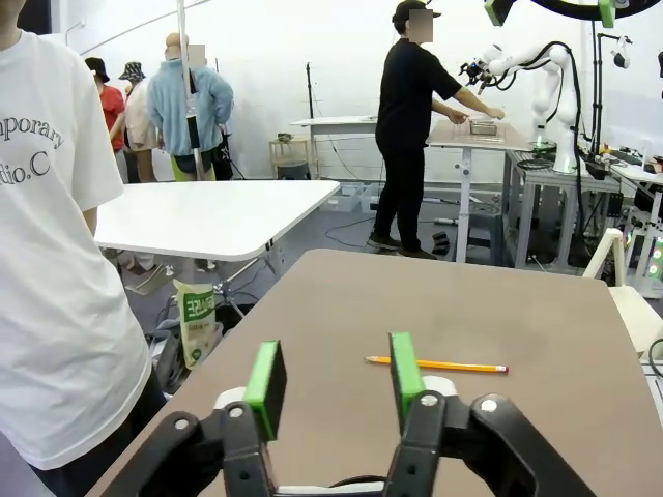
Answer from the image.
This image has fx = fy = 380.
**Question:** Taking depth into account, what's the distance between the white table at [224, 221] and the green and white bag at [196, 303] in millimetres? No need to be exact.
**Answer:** roughly 837 mm

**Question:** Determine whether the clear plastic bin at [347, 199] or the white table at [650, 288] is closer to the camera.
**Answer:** the white table

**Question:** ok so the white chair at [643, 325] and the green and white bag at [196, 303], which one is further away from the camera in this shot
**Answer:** the green and white bag

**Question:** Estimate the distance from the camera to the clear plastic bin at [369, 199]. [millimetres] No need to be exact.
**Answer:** roughly 3812 mm

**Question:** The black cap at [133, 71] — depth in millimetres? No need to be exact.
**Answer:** roughly 2814 mm

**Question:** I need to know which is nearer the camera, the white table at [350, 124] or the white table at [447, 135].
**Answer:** the white table at [447, 135]

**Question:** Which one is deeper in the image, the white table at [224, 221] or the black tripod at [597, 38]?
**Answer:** the black tripod

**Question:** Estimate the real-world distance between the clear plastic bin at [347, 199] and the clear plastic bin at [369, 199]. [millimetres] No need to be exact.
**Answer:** roughly 223 mm

